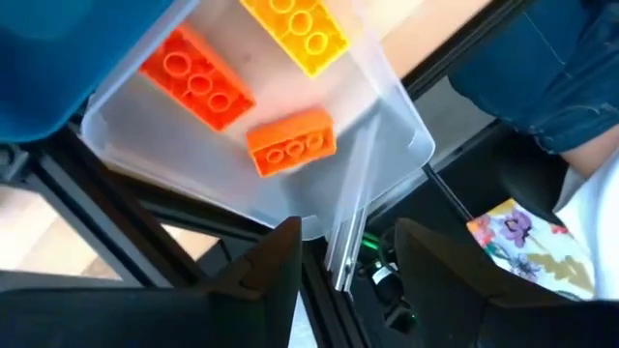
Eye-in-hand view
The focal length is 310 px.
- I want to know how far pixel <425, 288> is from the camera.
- about 8.0cm
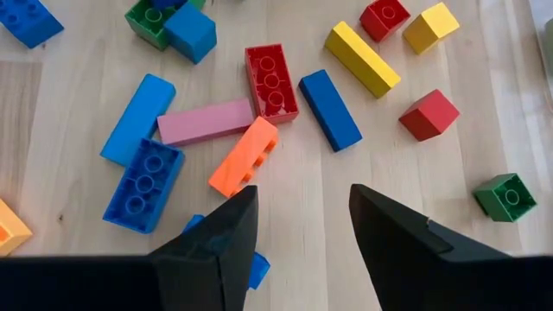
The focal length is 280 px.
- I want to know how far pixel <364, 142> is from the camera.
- about 25.7cm
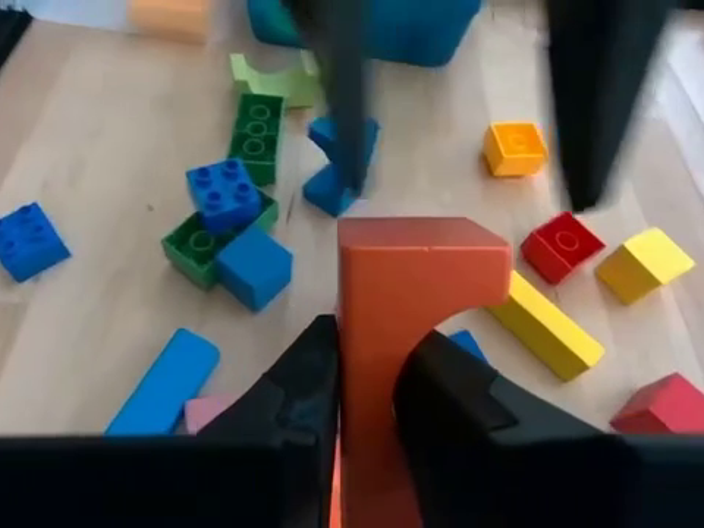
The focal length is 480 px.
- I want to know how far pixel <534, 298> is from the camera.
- about 26.4cm
